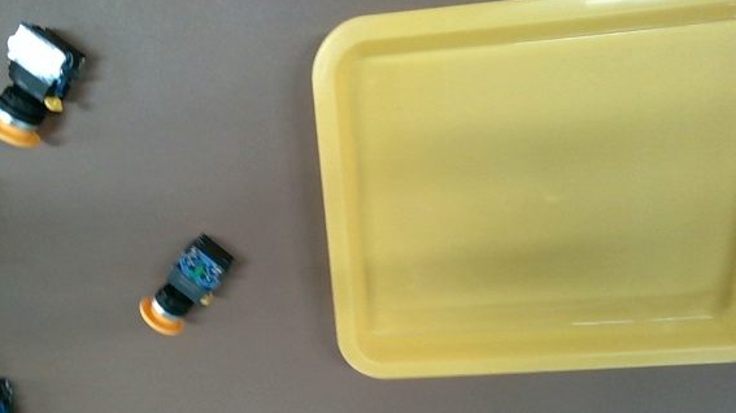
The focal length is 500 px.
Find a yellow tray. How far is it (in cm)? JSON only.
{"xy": [527, 188], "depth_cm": 36.7}
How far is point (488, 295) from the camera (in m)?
0.400
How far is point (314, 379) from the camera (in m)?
0.439
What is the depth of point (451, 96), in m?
0.347
